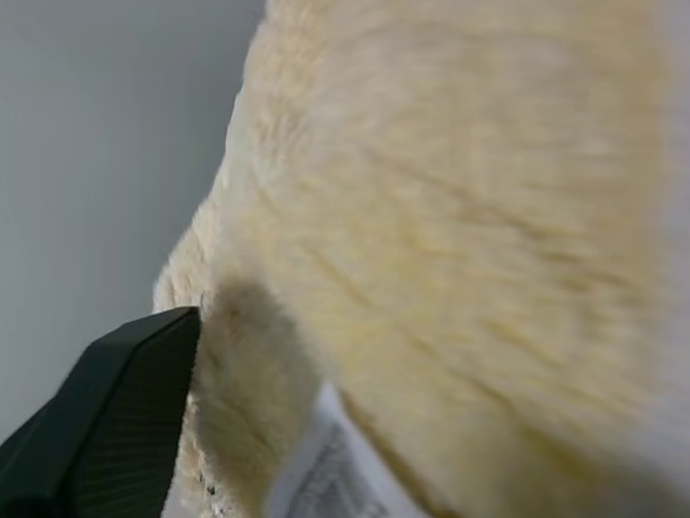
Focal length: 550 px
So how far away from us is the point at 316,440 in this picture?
7.4 centimetres
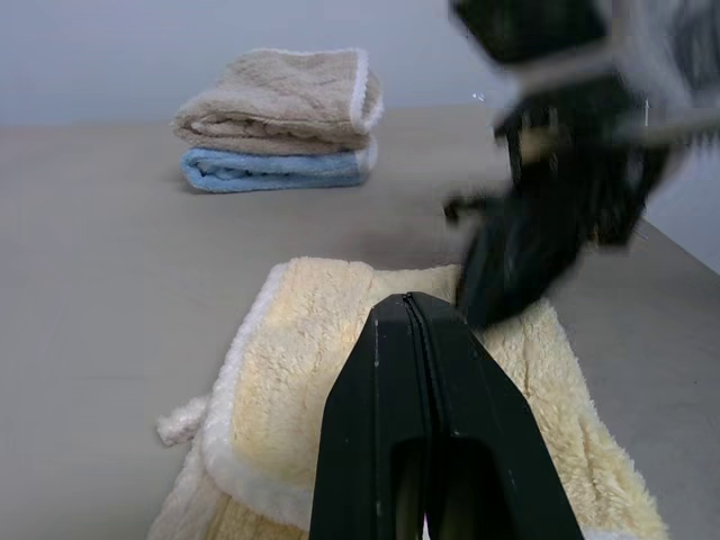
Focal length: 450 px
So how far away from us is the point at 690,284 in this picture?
22.6 centimetres
